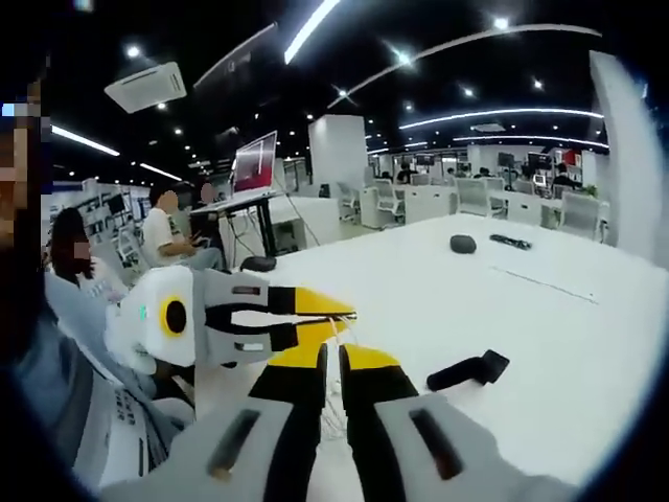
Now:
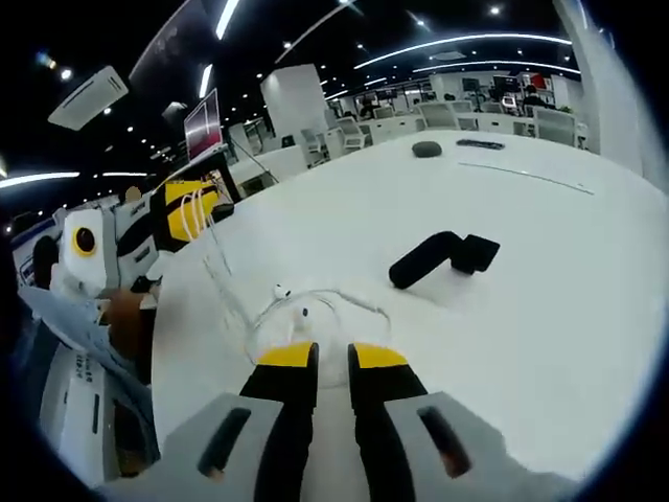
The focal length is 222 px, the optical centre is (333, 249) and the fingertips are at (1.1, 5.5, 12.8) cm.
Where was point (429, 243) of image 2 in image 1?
[458, 366]
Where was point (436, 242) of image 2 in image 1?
[465, 365]
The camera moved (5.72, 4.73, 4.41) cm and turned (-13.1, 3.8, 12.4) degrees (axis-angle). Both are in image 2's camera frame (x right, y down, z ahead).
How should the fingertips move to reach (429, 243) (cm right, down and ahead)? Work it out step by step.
Match in image 1: (458, 366)
Lens distortion: too large to triangulate
Depth ≈ 14.4 cm
Right of the camera ≈ 6.7 cm
Down from the camera ≈ -0.4 cm
From the fingertips = (right, down, depth) - fingertips = (6.7, -0.4, 14.4) - (1.1, 5.5, 12.8) = (5.6, -5.9, 1.6) cm
Is that point where the fingertips would close? no
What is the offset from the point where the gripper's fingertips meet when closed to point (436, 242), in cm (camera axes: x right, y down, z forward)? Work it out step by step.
Match in image 1: (465, 365)
Lens distortion: too large to triangulate
Depth ≈ 14.1 cm
Right of the camera ≈ 7.1 cm
Down from the camera ≈ -0.5 cm
From the fingertips = (right, down, depth) - fingertips = (7.1, -0.5, 14.1) - (1.1, 5.5, 12.8) = (6.0, -6.0, 1.3) cm
Is that point where the fingertips would close? no
